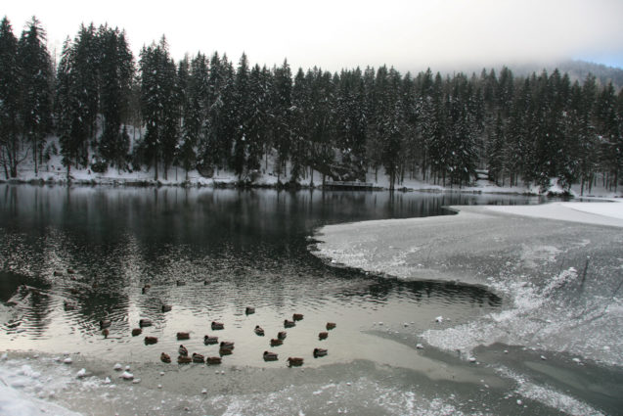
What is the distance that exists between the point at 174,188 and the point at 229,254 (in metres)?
55.5

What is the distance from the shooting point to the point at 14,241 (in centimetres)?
2403

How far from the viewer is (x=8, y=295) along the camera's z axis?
588 inches

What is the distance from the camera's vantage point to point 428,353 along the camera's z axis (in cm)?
1120

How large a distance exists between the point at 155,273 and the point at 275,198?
143 ft

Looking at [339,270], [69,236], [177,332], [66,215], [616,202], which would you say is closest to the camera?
[177,332]

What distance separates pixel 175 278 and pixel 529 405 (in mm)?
14127

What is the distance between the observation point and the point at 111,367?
32.3 ft

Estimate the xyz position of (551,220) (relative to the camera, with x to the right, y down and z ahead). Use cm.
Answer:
(2007, 107, 3441)

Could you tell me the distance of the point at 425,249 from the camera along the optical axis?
24.1 m

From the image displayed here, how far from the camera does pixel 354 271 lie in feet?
65.6

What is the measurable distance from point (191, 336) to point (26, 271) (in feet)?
36.1

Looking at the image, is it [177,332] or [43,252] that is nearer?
[177,332]

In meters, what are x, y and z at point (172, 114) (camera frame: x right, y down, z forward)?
(-25.40, -17.17, 75.12)

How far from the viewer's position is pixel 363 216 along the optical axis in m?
41.3

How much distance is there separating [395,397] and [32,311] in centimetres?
1182

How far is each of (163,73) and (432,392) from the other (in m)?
77.6

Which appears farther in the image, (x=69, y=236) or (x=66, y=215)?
(x=66, y=215)

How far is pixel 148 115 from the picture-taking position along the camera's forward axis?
243 ft

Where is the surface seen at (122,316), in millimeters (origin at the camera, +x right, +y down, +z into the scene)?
(-6097, 3506, 13266)

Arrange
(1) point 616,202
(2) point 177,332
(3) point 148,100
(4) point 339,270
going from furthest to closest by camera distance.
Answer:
(3) point 148,100 → (1) point 616,202 → (4) point 339,270 → (2) point 177,332

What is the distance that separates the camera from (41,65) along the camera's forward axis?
72062mm

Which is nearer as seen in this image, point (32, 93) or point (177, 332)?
point (177, 332)
